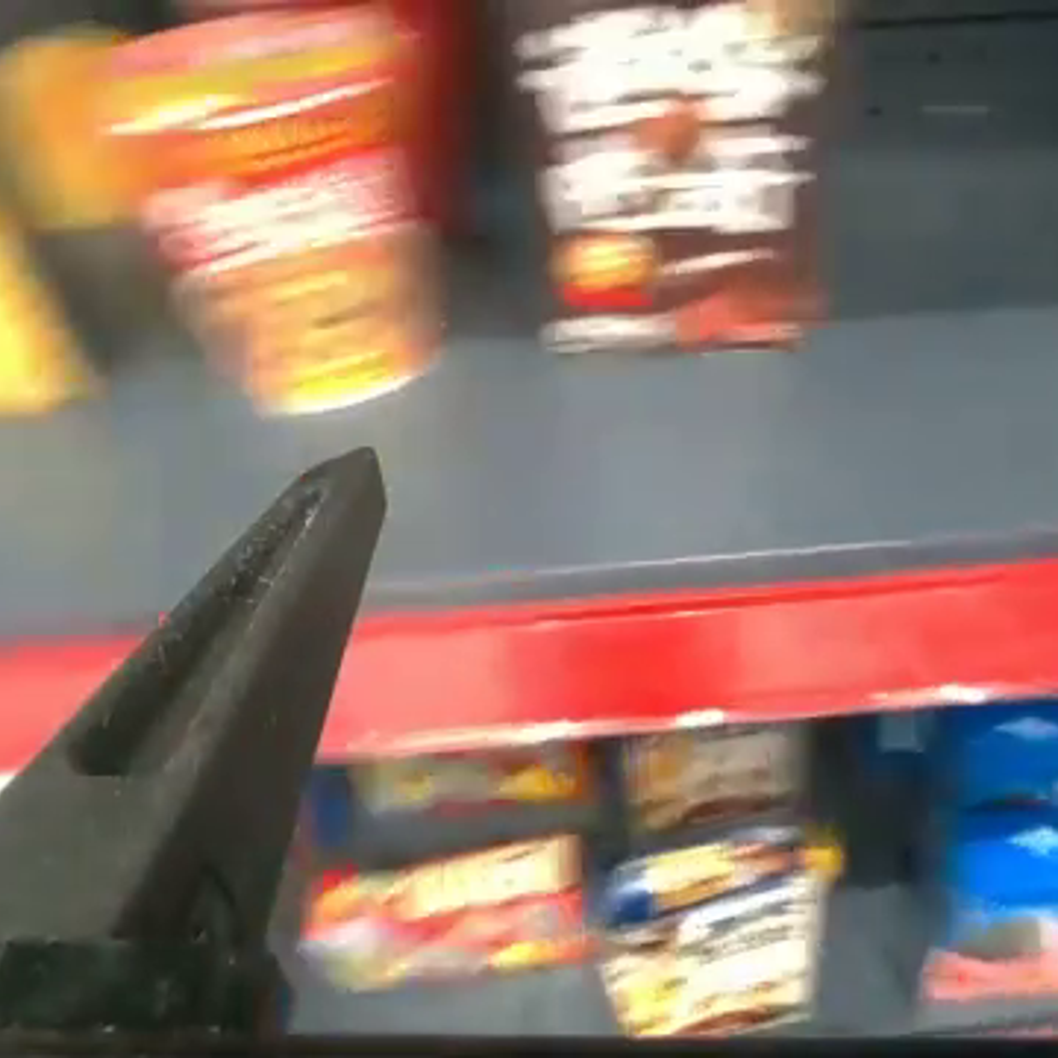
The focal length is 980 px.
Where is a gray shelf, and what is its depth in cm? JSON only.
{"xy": [915, 442], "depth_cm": 31.1}
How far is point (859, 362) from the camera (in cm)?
34.3
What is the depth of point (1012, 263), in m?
0.39
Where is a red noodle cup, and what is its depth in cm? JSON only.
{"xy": [295, 204], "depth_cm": 27.3}
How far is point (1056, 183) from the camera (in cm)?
44.2
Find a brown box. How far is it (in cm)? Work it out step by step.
Location: (674, 177)
Edge pixels: (539, 176), (815, 176)
Span in the image = 815 - 539 = 276 px
True span: about 8.6 cm
Depth = focal length * true span / span in the image = 980 * 8.6 / 276 = 30.5 cm
